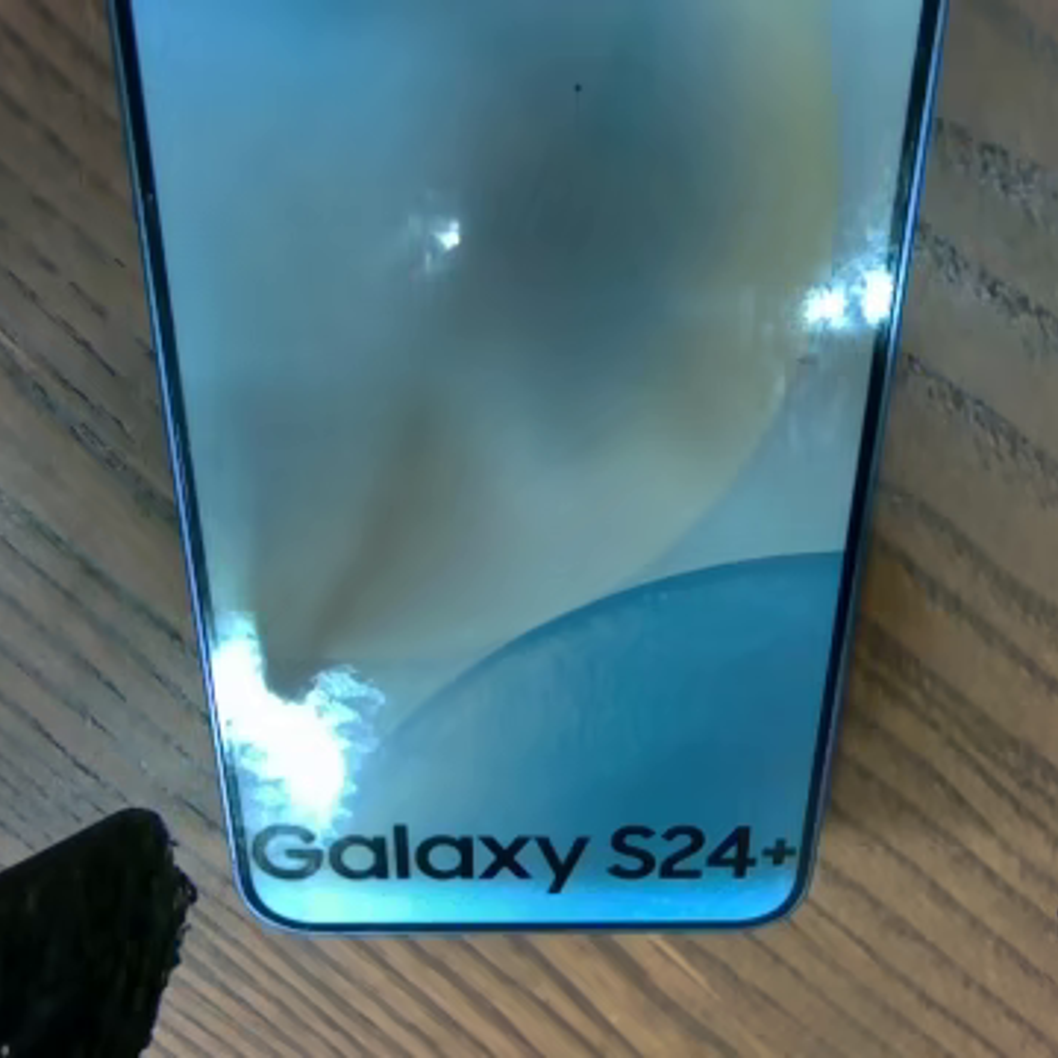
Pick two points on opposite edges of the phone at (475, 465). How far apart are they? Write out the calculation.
Actual size: about 7.5 cm
Opposite edges: (174, 465), (874, 465)
Size in the image = 874 - 174 = 700 px
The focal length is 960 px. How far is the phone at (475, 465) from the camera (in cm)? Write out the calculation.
Distance = focal length * actual size / size in the image = 960 * 7.5 / 700 = 10.3 cm
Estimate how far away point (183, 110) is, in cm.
8.8
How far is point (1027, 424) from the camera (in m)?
0.12
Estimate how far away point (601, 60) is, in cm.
8.9
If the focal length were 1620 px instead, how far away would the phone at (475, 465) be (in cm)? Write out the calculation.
Distance = focal length * actual size / size in the image = 1620 * 7.5 / 700 = 17.4 cm
